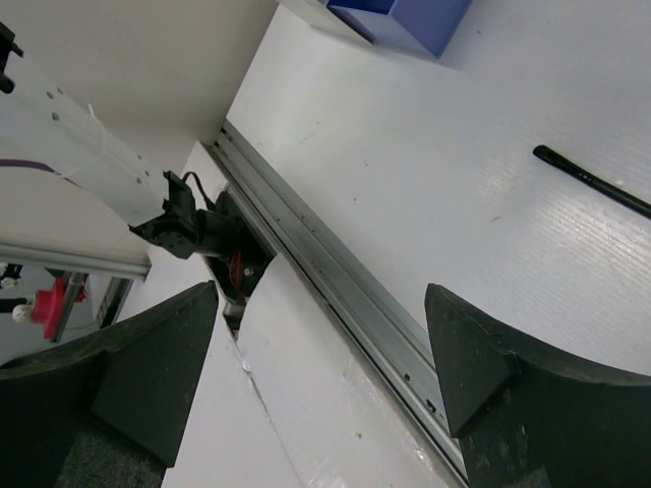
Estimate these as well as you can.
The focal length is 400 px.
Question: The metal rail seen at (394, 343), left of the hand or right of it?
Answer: right

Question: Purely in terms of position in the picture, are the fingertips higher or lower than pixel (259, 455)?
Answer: higher

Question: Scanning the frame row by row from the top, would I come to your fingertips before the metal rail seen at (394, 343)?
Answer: yes

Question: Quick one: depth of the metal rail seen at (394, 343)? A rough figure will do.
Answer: around 36 cm

